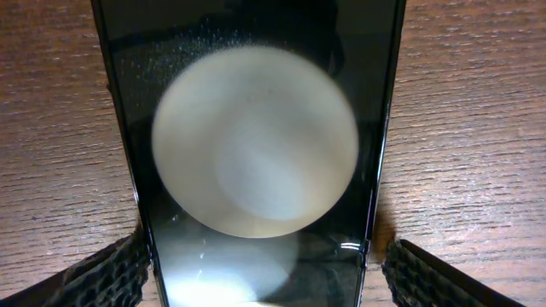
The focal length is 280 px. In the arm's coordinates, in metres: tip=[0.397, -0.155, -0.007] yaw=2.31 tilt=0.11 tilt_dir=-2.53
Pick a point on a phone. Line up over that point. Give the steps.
Phone: at (299, 269)
Spot straight below the gripper: (270, 251)
Error right in the image ~ 0.011 m
Error up in the image ~ -0.007 m
Image right, in the arm's axes = (cos(yaw), sin(yaw)) = (cos(2.31), sin(2.31)) = (-0.674, 0.739)
Image up, in the arm's axes = (-sin(yaw), cos(yaw)) = (-0.739, -0.674)
Move = error right * image right + error up * image up = 0.011 * (-0.674, 0.739) + (-0.007) * (-0.739, -0.674) = (-0.002, 0.013) m
Goal = tip + move = (0.397, -0.155) + (-0.002, 0.013) = (0.395, -0.142) m
Length of the move = sqrt((-0.002)**2 + 0.013**2) = 0.013 m
Lined up before the move (within 0.02 m)? 0.013 < 0.02, so yes
